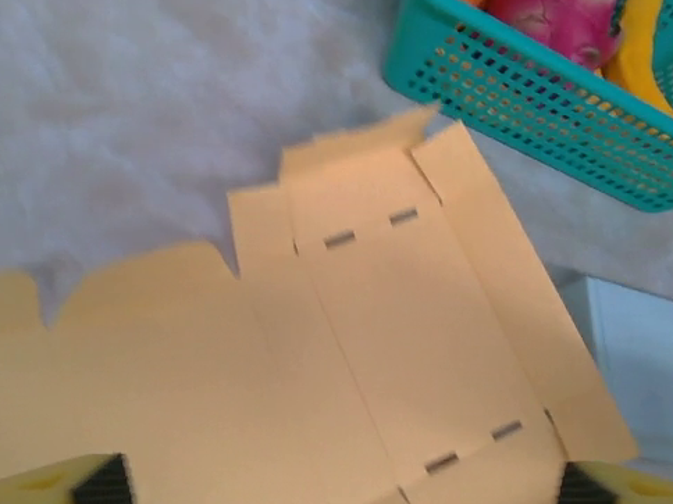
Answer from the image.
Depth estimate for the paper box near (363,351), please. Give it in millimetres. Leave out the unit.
319
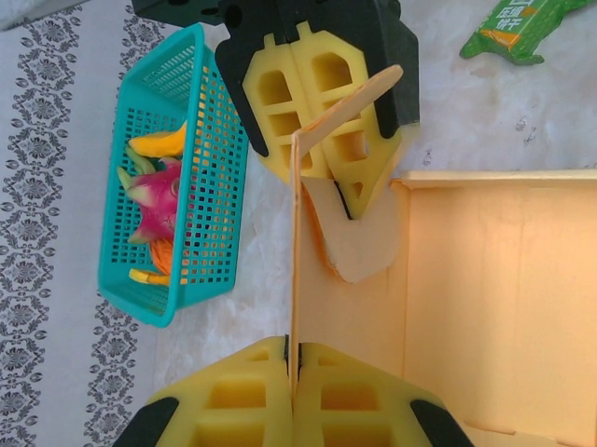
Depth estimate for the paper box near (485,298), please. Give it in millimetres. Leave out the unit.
209
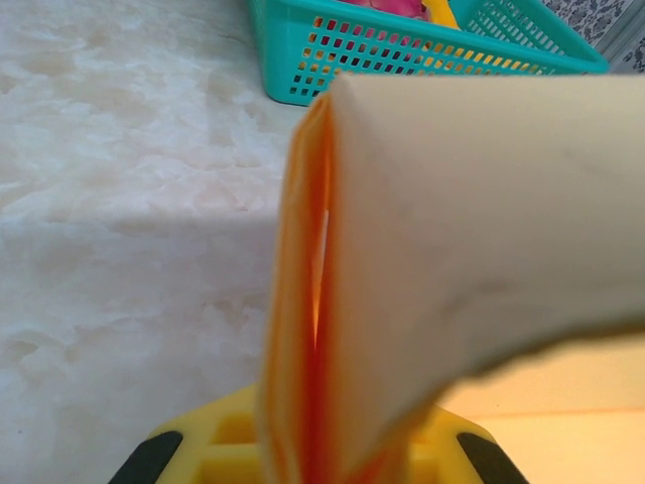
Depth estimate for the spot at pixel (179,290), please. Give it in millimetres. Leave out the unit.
225
